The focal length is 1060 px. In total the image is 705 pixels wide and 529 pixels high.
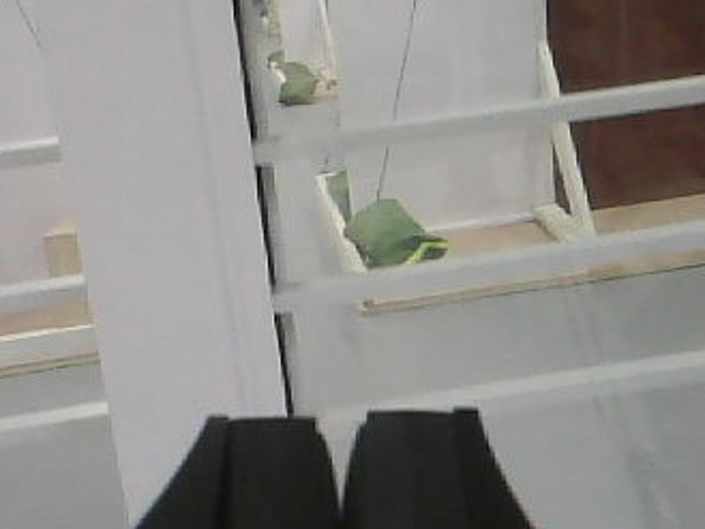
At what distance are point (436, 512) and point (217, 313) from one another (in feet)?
1.167

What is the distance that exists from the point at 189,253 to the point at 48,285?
8.2 cm

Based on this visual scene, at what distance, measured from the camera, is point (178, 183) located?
42.4 cm

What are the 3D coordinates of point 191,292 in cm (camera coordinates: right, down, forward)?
(-6.8, 1.1, 44.0)

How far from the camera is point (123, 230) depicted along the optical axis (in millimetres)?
429

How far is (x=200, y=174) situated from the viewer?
0.423 m

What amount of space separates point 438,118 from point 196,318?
0.450 feet

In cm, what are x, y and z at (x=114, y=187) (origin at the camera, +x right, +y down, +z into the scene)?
(-9.6, -3.1, 42.1)

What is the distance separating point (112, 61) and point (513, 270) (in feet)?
0.649

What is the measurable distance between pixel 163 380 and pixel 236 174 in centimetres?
9.6

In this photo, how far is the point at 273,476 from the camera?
0.103 m

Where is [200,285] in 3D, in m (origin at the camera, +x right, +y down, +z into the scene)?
(-0.064, 0.009, 0.439)

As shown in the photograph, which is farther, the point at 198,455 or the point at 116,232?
the point at 116,232

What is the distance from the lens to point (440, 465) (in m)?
0.101

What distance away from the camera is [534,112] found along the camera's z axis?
1.519 feet

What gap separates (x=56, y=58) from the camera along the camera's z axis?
0.441m

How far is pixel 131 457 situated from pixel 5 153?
14.6 centimetres

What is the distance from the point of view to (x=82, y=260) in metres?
0.429

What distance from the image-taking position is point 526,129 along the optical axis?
0.465 metres
